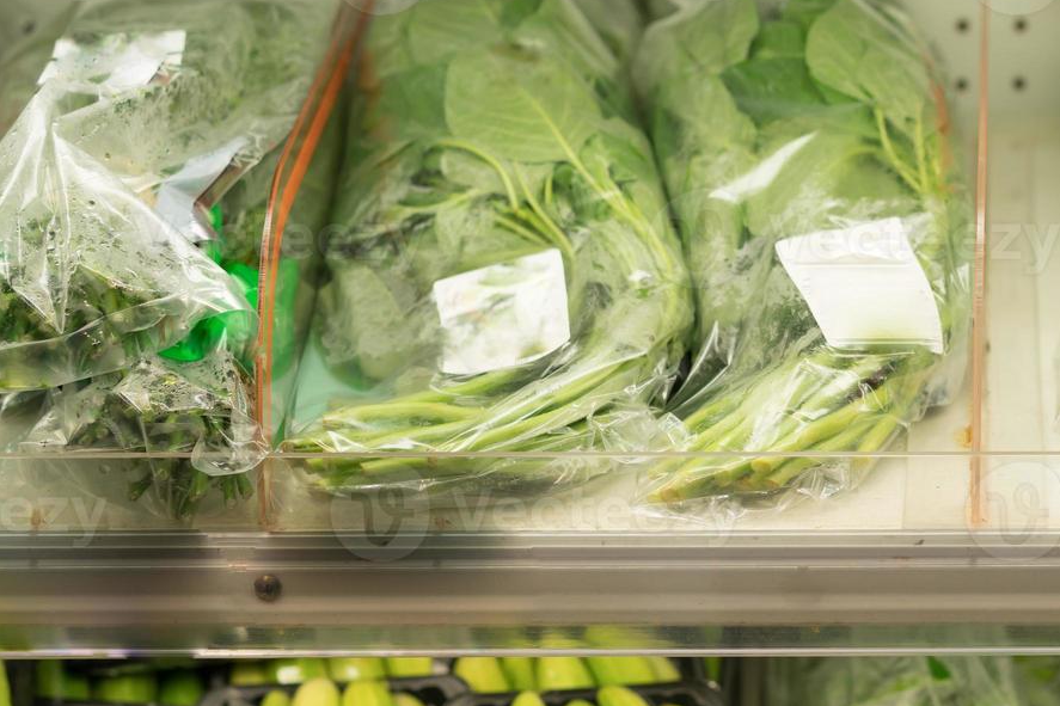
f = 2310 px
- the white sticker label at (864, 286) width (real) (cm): 8
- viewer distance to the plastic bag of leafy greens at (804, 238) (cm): 135
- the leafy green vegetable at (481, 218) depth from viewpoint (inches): 53
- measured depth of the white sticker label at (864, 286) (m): 1.33
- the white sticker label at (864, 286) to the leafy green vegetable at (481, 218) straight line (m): 0.23
